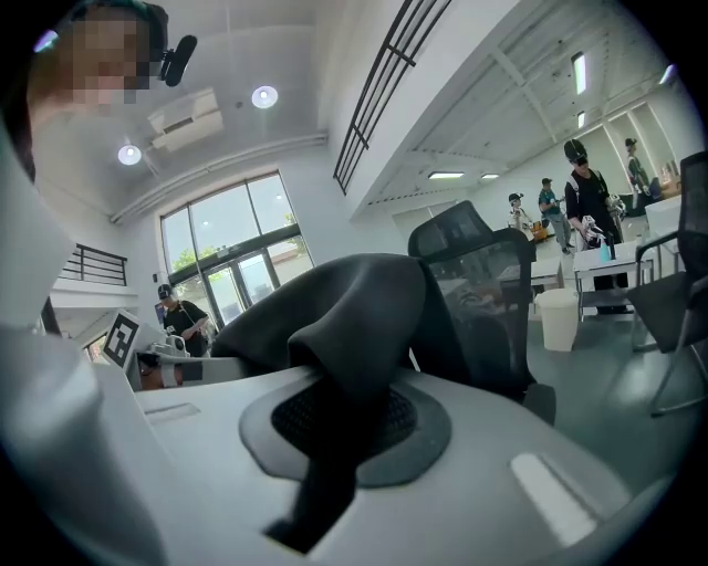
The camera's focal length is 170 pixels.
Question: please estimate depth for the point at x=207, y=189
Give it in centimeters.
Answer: That's 339.0 cm.

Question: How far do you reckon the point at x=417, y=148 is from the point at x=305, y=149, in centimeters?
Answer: Estimated: 325.9 cm.

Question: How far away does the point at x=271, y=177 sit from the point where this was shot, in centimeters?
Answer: Roughly 412.4 cm from the viewpoint.

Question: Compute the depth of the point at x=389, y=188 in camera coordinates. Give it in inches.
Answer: 149.0 in from the camera.

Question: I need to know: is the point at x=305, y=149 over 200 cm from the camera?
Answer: Yes

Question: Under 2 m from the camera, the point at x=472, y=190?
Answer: No

